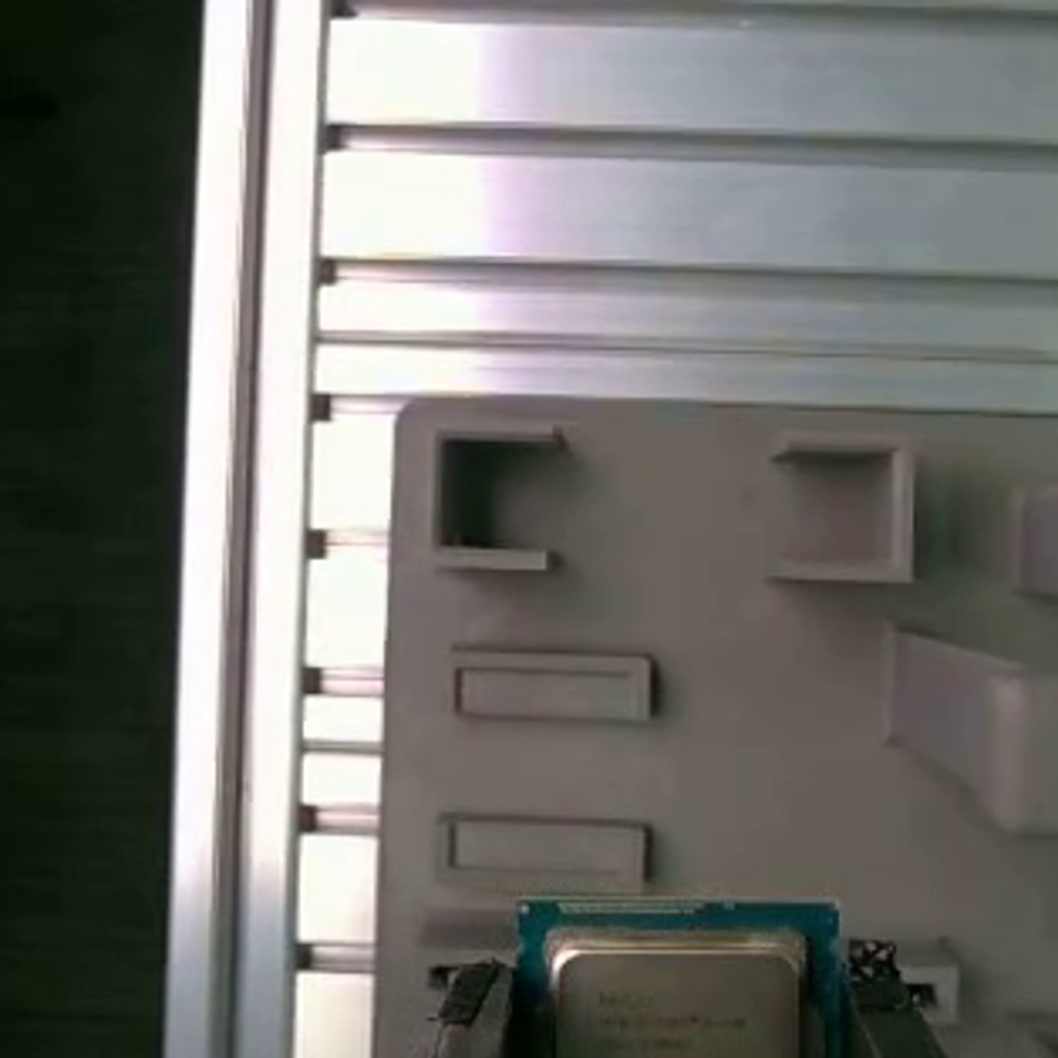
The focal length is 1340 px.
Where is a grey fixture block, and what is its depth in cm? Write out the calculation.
Position in the image: (1052, 756)
Endpoints: (997, 826), (1031, 675)
Apparent span = √((1031 - 997)² + (826 - 675)²) = 155 px
Physical span ≈ 2.8 cm
Depth = focal length × physical span / apparent span = 1340 × 2.8 / 155 = 24.2 cm
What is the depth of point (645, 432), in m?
0.383
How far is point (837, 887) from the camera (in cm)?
37.6
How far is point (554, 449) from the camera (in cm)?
38.3
